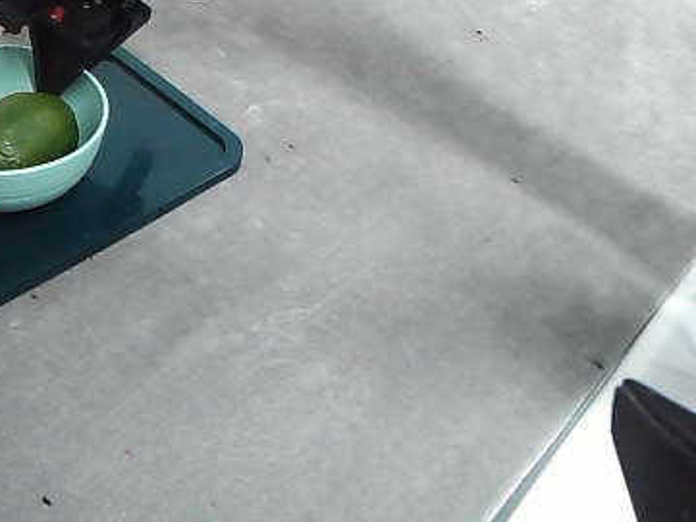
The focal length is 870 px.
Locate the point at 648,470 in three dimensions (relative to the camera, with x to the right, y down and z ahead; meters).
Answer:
(0.037, 0.026, 0.114)

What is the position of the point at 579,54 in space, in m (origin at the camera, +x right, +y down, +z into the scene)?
(0.210, -0.188, 0.802)

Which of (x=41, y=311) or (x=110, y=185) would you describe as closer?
(x=41, y=311)

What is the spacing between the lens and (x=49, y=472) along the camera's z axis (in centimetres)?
42.1

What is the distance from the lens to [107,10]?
49.6 centimetres

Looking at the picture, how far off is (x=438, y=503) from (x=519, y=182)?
28.0cm

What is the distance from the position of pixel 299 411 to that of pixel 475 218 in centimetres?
21.2

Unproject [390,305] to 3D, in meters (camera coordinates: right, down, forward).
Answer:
(0.026, 0.027, 0.542)

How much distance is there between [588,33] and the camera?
83.1cm

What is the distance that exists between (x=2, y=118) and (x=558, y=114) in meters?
0.44

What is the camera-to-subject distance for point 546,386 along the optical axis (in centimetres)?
52.7

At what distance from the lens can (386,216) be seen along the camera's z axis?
0.60m

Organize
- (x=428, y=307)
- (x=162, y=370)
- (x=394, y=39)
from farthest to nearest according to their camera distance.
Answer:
(x=394, y=39), (x=428, y=307), (x=162, y=370)

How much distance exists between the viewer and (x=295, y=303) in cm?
52.7

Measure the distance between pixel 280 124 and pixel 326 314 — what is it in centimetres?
18.0

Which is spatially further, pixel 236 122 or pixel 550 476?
pixel 236 122

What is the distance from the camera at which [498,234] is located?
61.1 cm

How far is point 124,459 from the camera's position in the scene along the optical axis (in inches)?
17.11

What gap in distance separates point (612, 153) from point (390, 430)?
0.34 m

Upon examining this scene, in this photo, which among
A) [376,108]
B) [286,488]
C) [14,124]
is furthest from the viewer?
[376,108]

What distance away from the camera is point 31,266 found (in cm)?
49.8

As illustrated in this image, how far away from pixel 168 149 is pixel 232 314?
0.15 meters

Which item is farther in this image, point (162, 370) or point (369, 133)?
point (369, 133)
